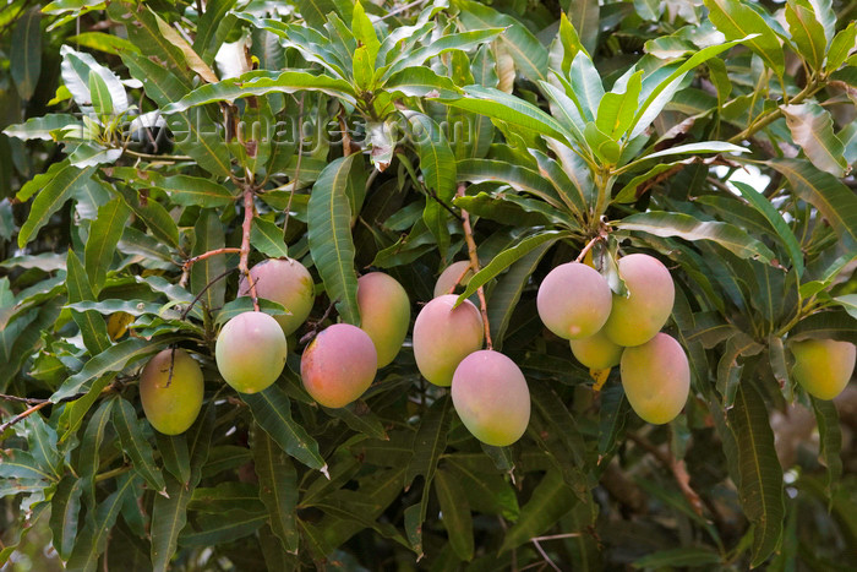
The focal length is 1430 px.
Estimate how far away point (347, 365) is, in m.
1.548
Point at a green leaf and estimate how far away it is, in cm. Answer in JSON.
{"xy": [262, 87], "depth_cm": 157.2}
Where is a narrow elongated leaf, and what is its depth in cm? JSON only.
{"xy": [758, 472], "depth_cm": 180.1}
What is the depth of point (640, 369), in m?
1.560
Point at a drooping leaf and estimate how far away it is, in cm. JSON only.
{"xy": [334, 235], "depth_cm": 162.0}
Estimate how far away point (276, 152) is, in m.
1.747
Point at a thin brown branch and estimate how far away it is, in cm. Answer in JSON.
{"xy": [475, 268], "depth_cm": 161.7}
